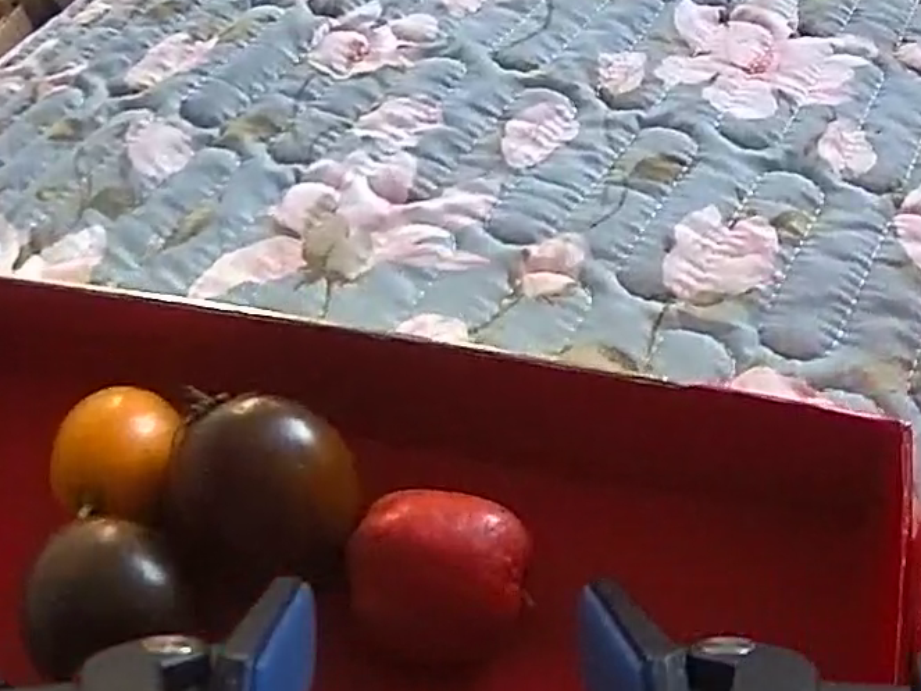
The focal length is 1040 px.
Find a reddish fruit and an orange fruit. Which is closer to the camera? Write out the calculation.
Reddish fruit: pixel (439, 565), depth ≈ 17.6 cm
Orange fruit: pixel (115, 440), depth ≈ 20.0 cm
Compare the depths: 17.6 < 20.0
Closer: reddish fruit
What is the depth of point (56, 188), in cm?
29.8
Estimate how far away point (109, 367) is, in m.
0.23
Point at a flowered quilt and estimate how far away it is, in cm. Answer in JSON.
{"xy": [602, 56], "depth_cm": 31.4}
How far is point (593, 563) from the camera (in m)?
0.20
